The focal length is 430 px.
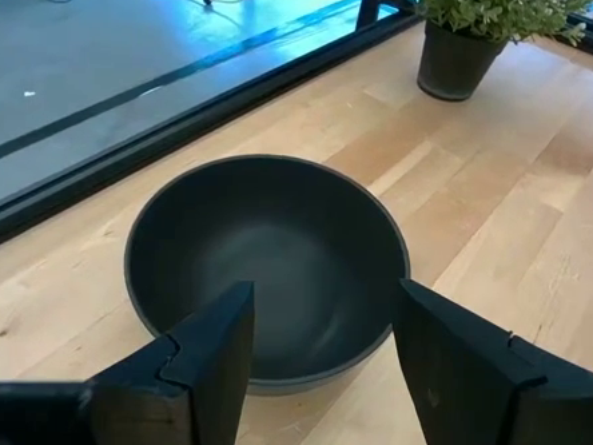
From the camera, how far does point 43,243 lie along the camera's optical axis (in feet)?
1.033

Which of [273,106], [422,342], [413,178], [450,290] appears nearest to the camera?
[422,342]

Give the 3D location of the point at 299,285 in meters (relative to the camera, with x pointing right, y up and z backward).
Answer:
(0.002, -0.043, -0.294)

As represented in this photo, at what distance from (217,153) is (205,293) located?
0.169 metres

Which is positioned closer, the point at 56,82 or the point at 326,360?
the point at 326,360

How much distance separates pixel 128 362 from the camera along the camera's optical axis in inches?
2.51

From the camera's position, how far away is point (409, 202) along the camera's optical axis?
1.270 feet

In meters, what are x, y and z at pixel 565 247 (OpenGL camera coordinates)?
(0.229, -0.022, -0.371)

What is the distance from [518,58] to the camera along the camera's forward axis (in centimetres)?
60.3

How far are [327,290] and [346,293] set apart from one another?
0.55 inches

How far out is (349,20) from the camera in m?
2.616

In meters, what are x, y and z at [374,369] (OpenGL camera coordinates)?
(0.051, -0.095, -0.280)

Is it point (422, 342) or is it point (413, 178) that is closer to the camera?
point (422, 342)

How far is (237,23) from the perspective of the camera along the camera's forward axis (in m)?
2.448

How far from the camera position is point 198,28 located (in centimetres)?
236.8

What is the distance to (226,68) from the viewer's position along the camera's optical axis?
6.949ft

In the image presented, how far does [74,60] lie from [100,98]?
0.355 meters

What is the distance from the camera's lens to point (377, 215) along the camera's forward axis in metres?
0.272

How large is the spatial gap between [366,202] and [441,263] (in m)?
0.108

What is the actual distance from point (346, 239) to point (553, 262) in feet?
0.635

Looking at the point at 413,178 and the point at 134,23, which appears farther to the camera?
the point at 134,23

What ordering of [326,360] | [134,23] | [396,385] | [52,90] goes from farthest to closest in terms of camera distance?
[134,23] → [52,90] → [396,385] → [326,360]

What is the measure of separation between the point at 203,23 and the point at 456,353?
265.4 cm
